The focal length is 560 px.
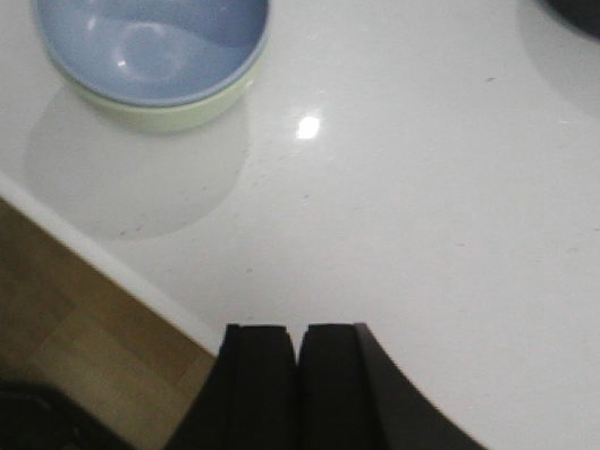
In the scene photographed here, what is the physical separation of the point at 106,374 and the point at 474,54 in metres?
0.974

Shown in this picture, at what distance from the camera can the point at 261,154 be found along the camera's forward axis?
1.210 feet

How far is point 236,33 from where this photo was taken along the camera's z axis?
359mm

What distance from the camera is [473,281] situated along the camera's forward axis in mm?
351

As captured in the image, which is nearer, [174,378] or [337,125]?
[337,125]

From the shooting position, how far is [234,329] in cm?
10.9

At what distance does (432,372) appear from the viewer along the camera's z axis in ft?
1.072

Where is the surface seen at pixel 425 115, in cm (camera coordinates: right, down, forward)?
(8.9, -7.8, 39.6)

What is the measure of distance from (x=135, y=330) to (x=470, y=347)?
0.949 m

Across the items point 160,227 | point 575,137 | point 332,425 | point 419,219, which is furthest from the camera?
point 575,137

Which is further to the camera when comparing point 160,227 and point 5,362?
point 5,362

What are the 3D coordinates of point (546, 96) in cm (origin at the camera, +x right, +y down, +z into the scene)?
(18.0, -9.4, 41.4)

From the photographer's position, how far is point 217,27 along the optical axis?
14.52 inches

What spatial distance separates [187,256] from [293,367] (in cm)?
24.6

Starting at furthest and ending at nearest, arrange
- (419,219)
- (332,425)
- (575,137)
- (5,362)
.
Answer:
(5,362) > (575,137) > (419,219) > (332,425)

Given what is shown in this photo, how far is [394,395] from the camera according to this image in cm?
8.8

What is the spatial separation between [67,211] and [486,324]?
0.263m

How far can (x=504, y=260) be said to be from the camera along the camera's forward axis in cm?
35.9

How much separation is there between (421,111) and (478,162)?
2.09 inches

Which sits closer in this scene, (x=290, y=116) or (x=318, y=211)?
(x=318, y=211)

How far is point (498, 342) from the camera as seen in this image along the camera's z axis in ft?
1.109

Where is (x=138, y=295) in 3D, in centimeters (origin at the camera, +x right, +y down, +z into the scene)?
(-9.4, 4.1, 32.6)

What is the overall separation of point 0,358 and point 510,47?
1.094 meters
